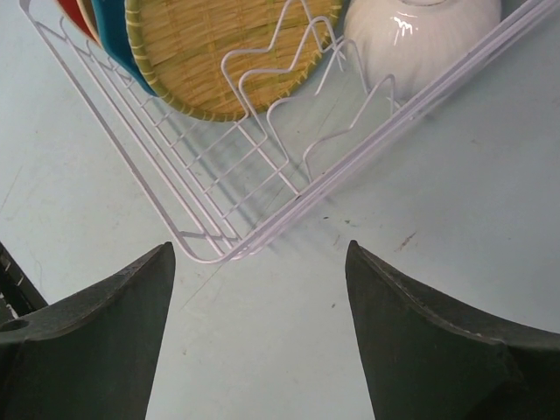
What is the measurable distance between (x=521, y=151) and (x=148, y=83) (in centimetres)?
29.6

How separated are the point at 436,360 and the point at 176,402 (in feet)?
0.99

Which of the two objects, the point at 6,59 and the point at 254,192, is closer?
the point at 254,192

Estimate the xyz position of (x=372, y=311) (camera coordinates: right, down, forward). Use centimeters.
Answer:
(2.8, 3.1, 11.4)

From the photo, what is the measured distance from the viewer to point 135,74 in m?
0.29

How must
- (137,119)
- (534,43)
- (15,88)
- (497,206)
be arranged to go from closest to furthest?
1. (497,206)
2. (534,43)
3. (137,119)
4. (15,88)

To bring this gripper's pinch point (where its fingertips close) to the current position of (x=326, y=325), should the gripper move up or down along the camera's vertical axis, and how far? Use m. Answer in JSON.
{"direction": "down", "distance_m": 0.077}

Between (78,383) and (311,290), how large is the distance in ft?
0.85

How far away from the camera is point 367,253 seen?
132mm

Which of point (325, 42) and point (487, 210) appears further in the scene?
point (325, 42)

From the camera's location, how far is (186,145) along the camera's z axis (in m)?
0.37

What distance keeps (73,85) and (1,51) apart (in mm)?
137

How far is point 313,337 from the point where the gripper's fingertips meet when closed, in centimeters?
18.4

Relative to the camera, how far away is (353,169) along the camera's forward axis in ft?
1.09

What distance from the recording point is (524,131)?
31.2 cm

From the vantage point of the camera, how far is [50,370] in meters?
0.06

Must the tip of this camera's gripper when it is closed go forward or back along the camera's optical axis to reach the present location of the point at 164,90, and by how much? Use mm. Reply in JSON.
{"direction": "forward", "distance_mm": 131}

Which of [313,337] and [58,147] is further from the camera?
[58,147]

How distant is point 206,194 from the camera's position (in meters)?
0.36

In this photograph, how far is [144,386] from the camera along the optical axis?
10.9cm

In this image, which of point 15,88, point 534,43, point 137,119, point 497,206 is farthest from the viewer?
point 15,88

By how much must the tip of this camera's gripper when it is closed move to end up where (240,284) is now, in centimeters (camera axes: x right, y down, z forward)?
(-2.7, 4.9, 18.1)

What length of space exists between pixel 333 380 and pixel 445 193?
6.87 inches

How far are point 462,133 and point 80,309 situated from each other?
323 mm

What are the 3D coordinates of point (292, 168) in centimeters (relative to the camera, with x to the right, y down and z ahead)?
(1.1, -3.8, 34.5)

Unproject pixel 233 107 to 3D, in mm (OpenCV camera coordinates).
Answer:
(-41, -90, 328)

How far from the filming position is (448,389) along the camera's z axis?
7.0 centimetres
